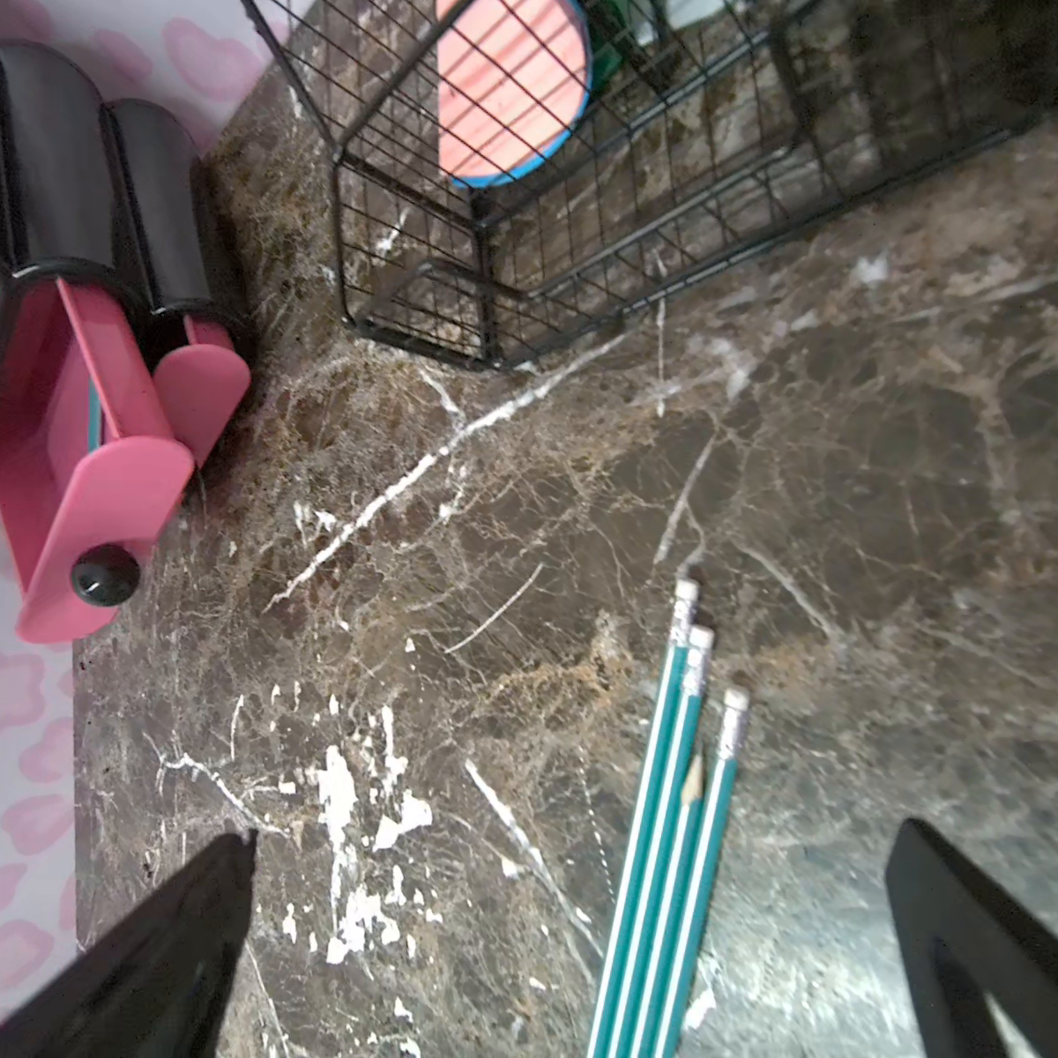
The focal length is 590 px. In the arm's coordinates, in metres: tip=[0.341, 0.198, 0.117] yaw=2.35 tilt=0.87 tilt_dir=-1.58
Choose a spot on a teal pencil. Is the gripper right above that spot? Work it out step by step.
Teal pencil: at (671, 681)
Spot straight below the gripper: (785, 751)
Offset right in the picture ≈ -0.033 m
Offset up in the picture ≈ 0.017 m
Picture right, in the arm's axes = (cos(yaw), sin(yaw)) = (cos(2.35), sin(2.35)) = (-0.703, 0.711)
Picture up, in the arm's axes = (-sin(yaw), cos(yaw)) = (-0.711, -0.703)
Move = offset right * picture right + offset up * picture up = -0.033 * (-0.703, 0.711) + 0.017 * (-0.711, -0.703) = (0.011, -0.035) m
Target = tip + move = (0.341, 0.198) + (0.011, -0.035) = (0.352, 0.163) m
Length of the move = sqrt(0.011^2 + (-0.035)^2) = 0.037 m
Lined up (within 0.02 m)? 0.037 >= 0.02, so no
